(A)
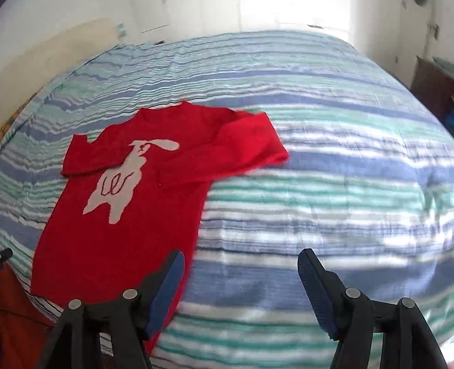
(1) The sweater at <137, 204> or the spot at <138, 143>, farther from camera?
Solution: spot at <138, 143>
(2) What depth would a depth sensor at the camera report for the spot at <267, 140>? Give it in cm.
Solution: 32.6
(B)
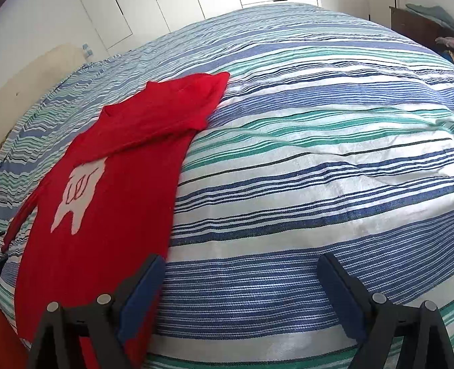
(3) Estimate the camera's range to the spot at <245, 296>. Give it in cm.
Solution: 10.5
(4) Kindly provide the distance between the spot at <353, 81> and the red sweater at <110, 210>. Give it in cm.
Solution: 32.8
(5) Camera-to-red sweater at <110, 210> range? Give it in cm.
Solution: 18.8
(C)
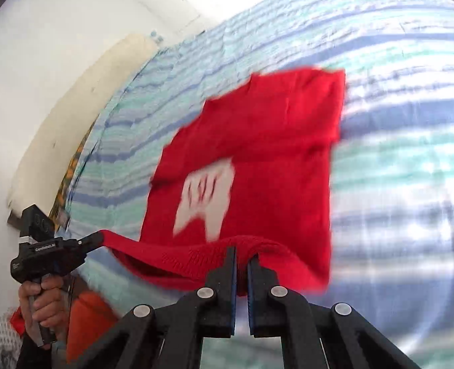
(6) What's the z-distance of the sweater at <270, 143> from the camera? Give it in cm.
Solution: 26.3
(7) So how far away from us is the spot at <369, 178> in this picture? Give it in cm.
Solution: 16.4
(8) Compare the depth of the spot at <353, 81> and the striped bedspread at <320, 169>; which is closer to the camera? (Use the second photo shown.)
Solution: striped bedspread at <320, 169>
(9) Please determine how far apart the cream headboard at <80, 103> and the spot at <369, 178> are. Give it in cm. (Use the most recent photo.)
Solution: 136.8
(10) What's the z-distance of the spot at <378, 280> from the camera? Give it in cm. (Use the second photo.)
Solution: 8.4
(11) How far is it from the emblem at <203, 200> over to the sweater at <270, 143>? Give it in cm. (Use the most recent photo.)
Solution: 12.3
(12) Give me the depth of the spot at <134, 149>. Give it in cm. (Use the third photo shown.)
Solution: 71.9
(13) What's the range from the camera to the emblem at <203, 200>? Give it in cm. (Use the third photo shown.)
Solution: 29.6
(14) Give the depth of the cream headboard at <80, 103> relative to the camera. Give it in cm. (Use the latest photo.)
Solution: 93.5
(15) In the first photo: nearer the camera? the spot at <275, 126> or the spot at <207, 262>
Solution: spot at <207, 262>
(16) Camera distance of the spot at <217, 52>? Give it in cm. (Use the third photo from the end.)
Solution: 87.8
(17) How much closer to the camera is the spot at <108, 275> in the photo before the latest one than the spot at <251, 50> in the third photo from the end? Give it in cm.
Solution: 68.2
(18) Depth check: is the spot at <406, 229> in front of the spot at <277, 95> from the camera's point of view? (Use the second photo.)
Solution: Yes.
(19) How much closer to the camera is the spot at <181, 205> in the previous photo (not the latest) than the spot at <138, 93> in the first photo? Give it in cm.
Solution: 48.5
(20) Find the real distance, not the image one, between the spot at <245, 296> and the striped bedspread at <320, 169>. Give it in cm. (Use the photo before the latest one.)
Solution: 10.5
